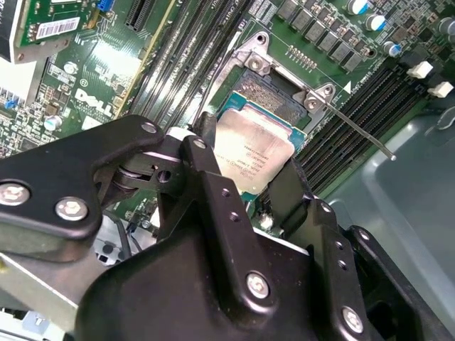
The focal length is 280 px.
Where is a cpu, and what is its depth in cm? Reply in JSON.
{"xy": [252, 158], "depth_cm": 14.8}
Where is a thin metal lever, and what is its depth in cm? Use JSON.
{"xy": [362, 131], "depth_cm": 19.5}
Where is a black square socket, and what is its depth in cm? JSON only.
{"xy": [274, 96], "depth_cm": 18.7}
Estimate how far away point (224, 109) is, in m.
0.137
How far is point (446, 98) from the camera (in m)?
0.180
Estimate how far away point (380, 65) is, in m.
0.177
